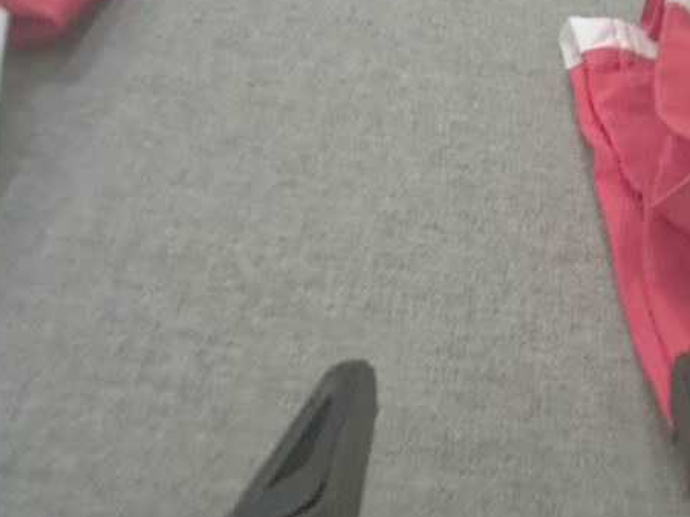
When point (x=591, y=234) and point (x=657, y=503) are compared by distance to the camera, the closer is point (x=657, y=503).
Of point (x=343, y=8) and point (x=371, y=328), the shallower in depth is point (x=371, y=328).
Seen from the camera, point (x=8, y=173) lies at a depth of 0.17 m.
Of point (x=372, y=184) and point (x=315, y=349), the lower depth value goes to point (x=315, y=349).
